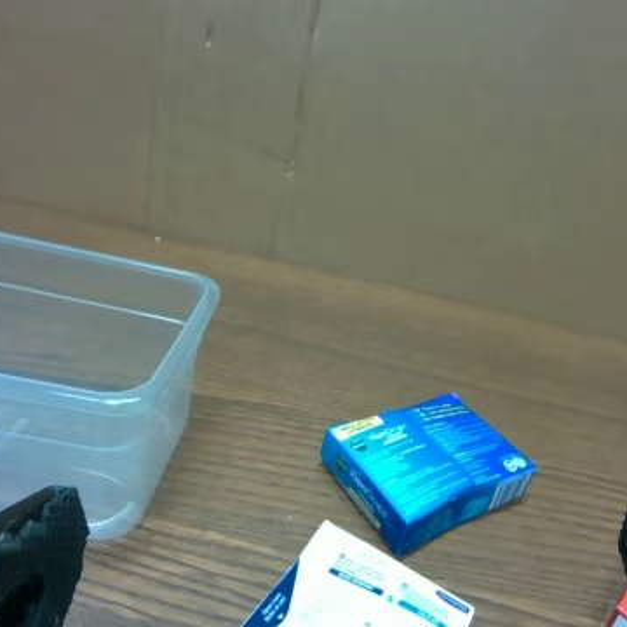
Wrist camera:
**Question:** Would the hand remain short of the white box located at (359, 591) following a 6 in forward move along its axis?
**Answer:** no

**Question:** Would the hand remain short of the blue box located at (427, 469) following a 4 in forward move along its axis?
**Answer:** yes

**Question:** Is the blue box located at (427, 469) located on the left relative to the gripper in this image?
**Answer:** no

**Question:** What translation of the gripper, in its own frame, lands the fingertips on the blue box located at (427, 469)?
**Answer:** 1.9 in to the right / 5.9 in down / 7.5 in forward

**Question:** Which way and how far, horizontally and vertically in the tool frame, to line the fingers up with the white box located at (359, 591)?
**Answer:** 0.2 in to the right / 5.6 in down

